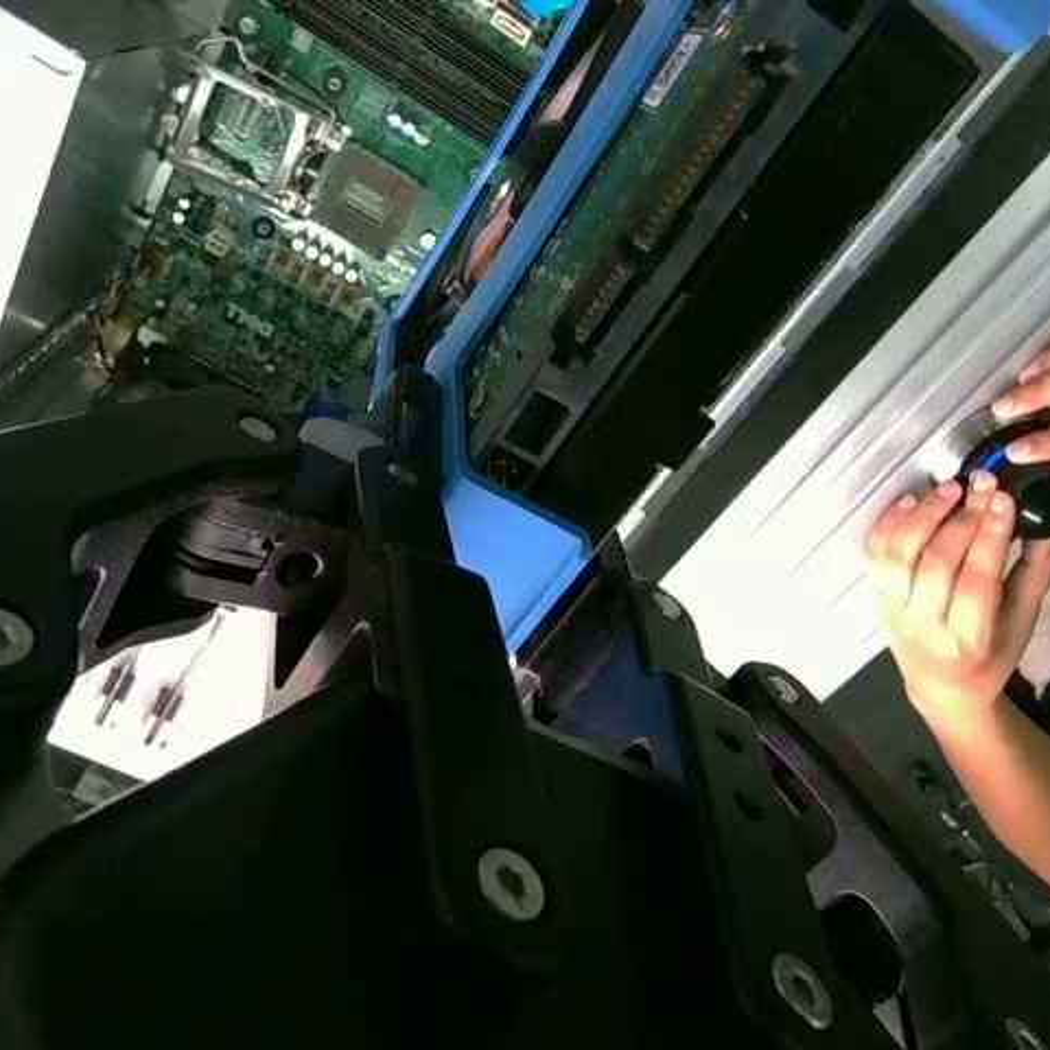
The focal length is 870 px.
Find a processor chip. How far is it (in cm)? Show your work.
Position in the image: (370, 197)
Edge pixels: (329, 178), (406, 225)
Size in pixels = sqrt((406 - 329)**2 + (225 - 178)**2) = 90 px
Physical size ~ 4.2 cm
Distance = focal length * physical size / size in pixels = 870 * 4.2 / 90 = 40.6 cm
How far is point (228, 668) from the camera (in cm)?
59.4
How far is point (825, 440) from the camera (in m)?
0.49
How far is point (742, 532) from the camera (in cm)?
52.6
